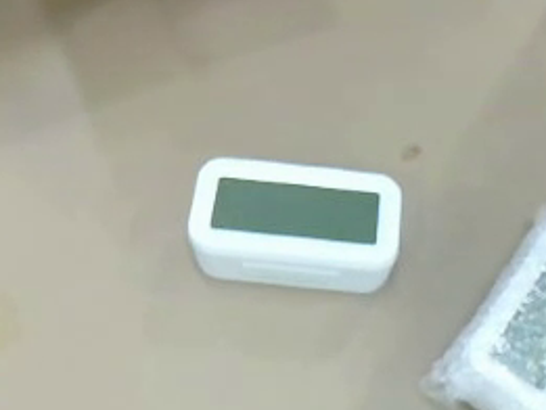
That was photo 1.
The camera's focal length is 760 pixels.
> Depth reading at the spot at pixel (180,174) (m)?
About 0.564 metres.
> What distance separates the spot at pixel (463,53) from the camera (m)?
Around 0.623 metres.
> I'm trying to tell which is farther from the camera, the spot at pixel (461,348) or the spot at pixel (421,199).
I think the spot at pixel (421,199).
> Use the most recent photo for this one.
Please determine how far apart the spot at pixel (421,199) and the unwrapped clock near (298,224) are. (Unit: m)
approx 0.112 metres
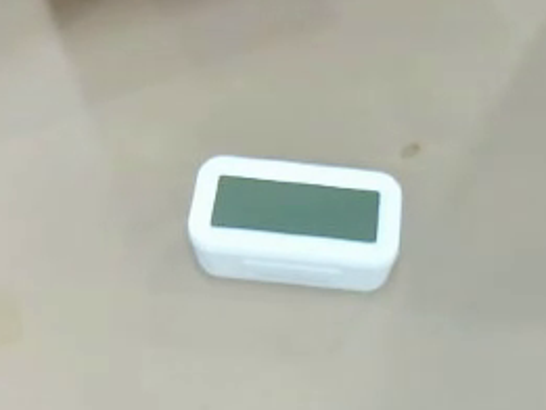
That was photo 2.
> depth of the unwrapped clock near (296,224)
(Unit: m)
Close to 0.488 metres.
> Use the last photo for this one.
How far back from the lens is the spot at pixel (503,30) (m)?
Looks like 0.635 metres.
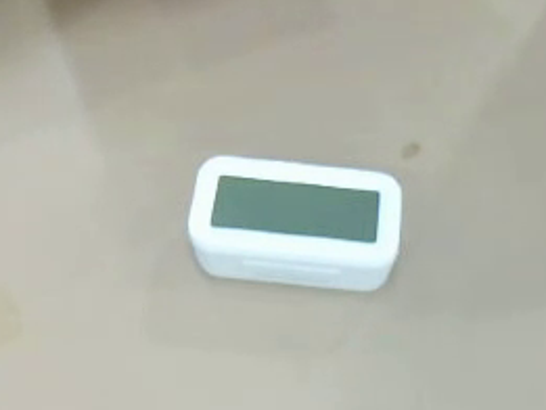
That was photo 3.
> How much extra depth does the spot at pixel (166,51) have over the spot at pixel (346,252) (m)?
The gap is 0.146 metres.
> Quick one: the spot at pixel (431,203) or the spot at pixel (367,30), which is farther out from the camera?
That would be the spot at pixel (367,30).
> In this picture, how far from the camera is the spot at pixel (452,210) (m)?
About 0.545 metres from the camera.
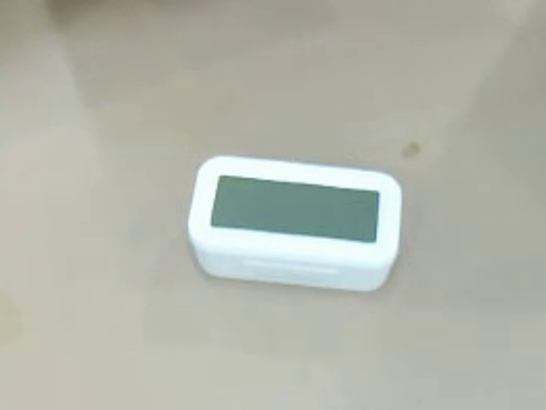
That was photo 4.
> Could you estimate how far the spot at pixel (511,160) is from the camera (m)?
Its depth is about 0.567 metres.
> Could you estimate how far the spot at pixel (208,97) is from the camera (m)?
Close to 0.598 metres.
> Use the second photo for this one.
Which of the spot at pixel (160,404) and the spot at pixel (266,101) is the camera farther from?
The spot at pixel (266,101).
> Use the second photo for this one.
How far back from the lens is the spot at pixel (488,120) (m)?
That's 0.586 metres.
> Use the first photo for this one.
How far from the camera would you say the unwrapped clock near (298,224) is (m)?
0.489 metres.
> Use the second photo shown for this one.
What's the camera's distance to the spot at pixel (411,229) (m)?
0.537 metres from the camera.
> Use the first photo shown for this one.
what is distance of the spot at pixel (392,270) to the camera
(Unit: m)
Approximately 0.522 metres.
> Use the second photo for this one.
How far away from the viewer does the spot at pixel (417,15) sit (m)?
The spot at pixel (417,15) sits about 0.642 metres away.
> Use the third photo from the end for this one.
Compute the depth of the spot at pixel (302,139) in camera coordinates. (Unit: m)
0.577 metres, roughly.
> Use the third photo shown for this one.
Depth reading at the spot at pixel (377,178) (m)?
Somewhere near 0.506 metres.
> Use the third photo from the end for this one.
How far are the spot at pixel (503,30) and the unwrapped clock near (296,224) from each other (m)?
Straight line: 0.289 metres.
